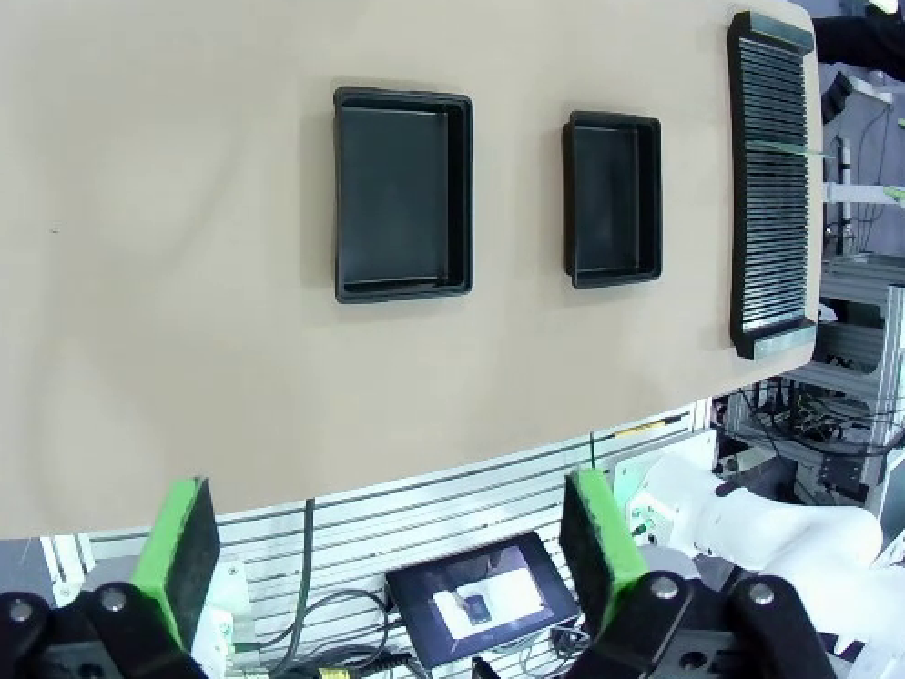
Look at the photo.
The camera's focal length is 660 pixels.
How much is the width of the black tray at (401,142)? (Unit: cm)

12.7 centimetres

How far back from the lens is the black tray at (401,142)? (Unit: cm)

Looks like 60.8 centimetres.

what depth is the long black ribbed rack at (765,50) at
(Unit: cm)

I'd say 78.2 centimetres.

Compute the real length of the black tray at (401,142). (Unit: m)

I'd guess 0.187 metres.

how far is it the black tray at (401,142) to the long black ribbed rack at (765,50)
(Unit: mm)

Roughly 586 millimetres in a straight line.

